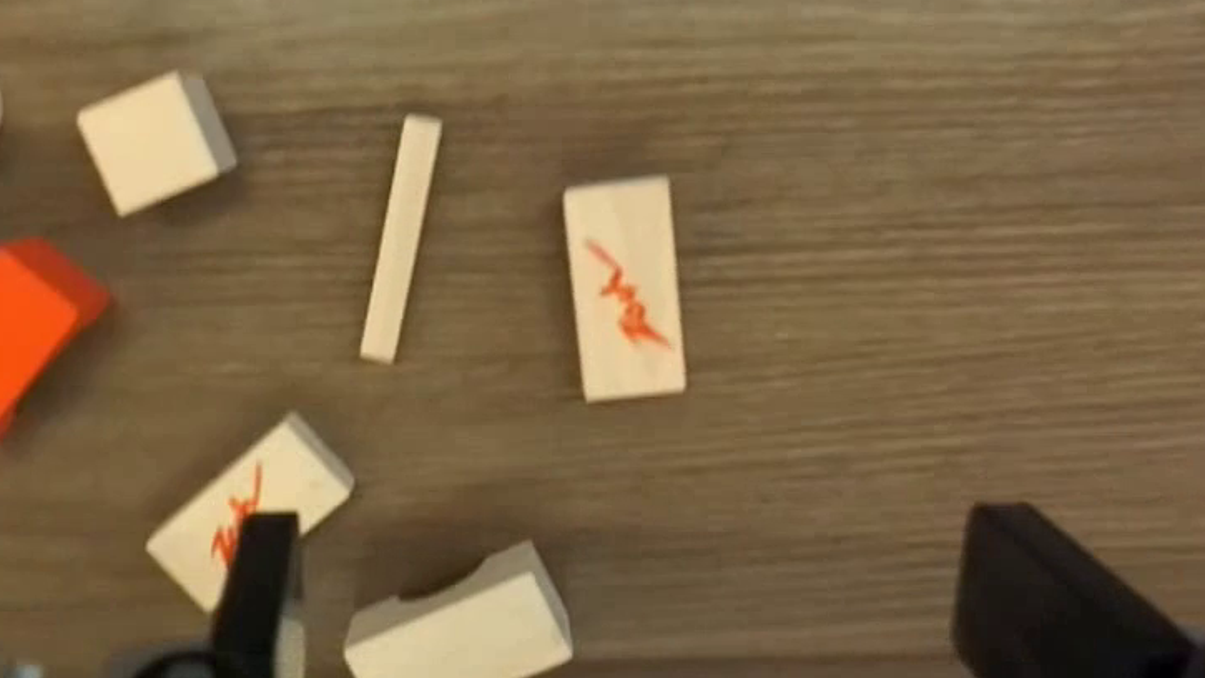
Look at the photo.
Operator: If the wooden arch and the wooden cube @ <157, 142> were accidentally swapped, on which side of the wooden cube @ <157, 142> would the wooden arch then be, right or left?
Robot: left
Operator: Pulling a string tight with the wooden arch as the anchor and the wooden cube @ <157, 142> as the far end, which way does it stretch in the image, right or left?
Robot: left
